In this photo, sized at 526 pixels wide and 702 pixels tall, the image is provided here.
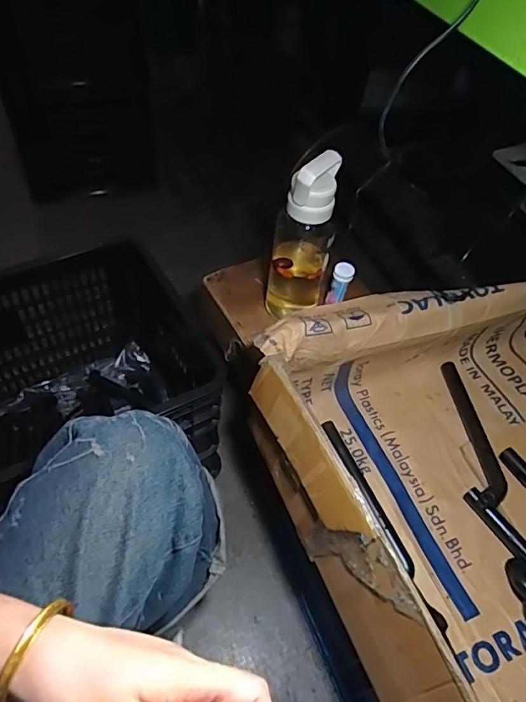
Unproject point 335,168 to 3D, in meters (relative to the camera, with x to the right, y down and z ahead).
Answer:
(0.097, -0.244, 0.676)

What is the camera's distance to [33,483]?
18.28 inches

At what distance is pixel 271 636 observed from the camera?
0.786 m

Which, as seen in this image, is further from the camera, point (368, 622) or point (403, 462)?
point (403, 462)

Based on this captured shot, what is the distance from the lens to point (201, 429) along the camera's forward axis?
770 millimetres

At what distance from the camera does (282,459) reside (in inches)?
25.86

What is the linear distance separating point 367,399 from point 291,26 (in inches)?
48.99

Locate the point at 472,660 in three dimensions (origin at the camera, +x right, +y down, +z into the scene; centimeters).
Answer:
(24.2, 35.8, 58.4)

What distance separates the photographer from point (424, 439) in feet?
2.485

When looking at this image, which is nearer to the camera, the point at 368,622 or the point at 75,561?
the point at 75,561

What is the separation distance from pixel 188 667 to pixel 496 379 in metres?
0.713

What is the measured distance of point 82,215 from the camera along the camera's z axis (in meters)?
1.516

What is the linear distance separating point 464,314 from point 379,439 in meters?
0.223

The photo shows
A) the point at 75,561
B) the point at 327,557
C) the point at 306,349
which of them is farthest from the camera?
the point at 306,349

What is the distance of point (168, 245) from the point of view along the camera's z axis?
179.0cm

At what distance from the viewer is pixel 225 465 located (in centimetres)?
94.1

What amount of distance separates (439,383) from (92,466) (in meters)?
0.559

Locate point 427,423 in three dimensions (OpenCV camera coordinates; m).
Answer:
(0.252, 0.110, 0.773)

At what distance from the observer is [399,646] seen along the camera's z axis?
0.523 metres

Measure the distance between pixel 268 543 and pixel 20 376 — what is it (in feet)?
1.884

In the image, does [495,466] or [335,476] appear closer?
[335,476]

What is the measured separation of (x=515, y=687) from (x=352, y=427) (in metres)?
0.358

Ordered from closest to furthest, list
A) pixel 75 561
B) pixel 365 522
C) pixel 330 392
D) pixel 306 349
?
1. pixel 75 561
2. pixel 365 522
3. pixel 306 349
4. pixel 330 392
